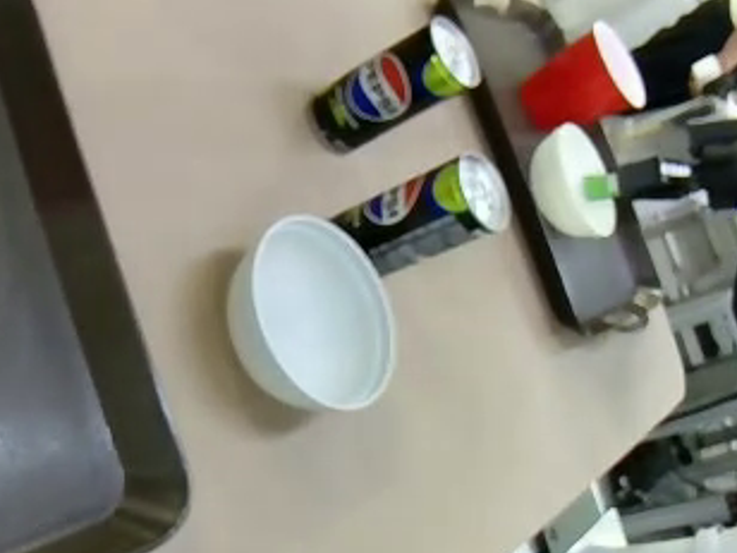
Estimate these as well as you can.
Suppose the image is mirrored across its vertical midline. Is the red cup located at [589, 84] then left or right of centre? left
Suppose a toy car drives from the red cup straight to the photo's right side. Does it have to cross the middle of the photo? no
